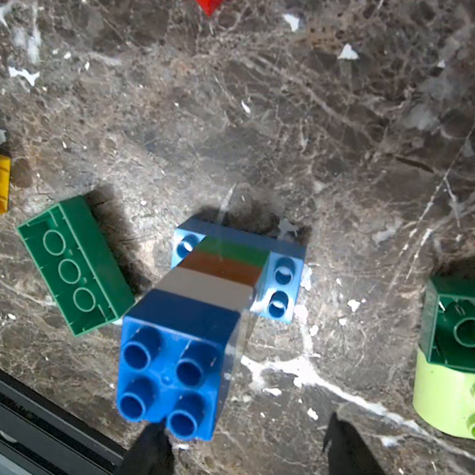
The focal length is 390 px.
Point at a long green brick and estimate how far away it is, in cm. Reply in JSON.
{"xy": [64, 241], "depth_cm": 20.2}
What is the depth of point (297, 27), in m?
0.174
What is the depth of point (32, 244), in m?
0.207
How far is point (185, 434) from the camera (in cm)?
11.3
